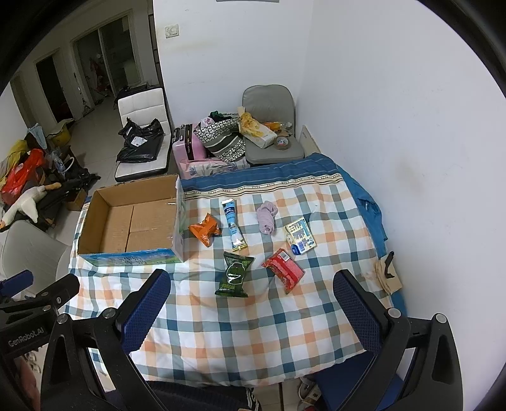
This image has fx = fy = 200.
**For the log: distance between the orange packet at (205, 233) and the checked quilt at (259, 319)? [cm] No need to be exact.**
~28 cm

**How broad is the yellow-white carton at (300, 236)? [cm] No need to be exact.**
Roughly 7 cm.

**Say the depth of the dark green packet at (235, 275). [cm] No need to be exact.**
That's 47 cm.

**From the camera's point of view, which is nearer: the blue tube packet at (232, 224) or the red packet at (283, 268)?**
The red packet.

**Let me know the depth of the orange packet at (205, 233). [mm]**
Around 539 mm.

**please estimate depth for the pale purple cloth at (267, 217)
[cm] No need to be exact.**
The camera is 58 cm from the pale purple cloth at (267, 217).

